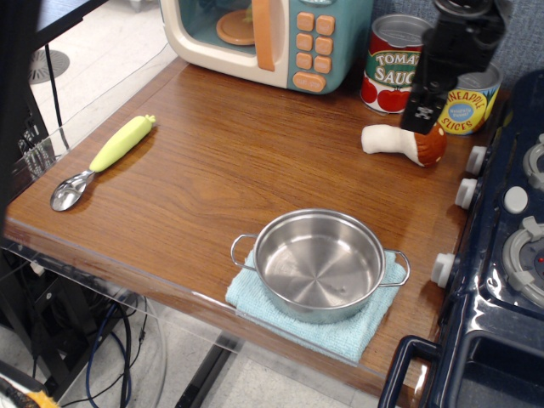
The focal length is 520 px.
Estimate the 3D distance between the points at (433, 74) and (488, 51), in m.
0.04
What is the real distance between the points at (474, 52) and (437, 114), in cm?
5.3
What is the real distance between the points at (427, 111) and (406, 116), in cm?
2.7
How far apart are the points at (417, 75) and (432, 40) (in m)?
0.07
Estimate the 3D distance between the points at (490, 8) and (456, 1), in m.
0.03
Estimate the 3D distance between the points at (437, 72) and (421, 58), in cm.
6.8
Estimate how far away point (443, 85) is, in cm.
38.9
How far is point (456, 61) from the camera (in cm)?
40.1
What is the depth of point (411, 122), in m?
0.44
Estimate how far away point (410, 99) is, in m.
0.41
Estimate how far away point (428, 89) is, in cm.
38.8
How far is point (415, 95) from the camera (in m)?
0.41
